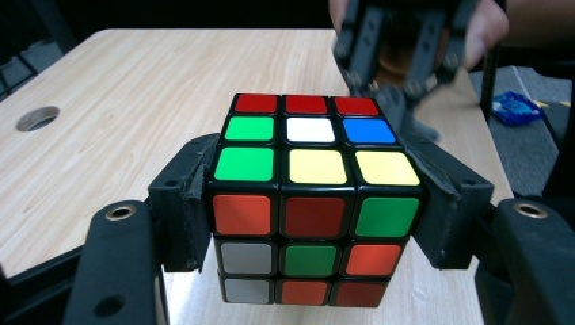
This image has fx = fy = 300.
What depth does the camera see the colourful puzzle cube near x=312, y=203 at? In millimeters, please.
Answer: It's roughly 79mm from the lens.
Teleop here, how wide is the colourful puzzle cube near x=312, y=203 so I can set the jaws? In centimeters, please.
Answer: About 5.8cm.
